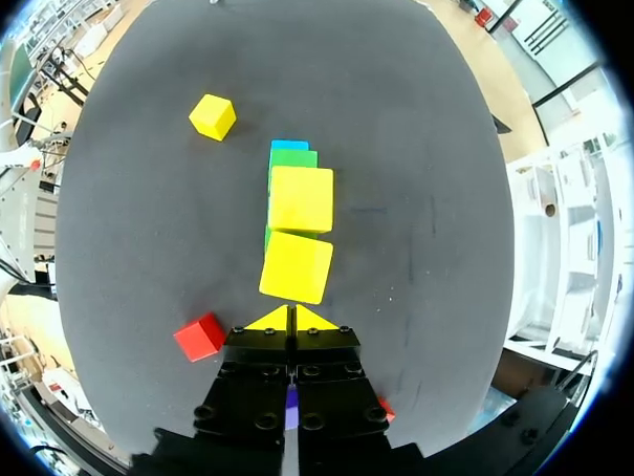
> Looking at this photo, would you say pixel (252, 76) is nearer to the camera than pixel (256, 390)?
nope
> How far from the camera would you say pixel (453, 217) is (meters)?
~0.211 m
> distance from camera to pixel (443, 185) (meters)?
~0.211 m
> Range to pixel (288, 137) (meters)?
~0.191 m
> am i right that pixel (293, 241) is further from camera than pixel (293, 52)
nope
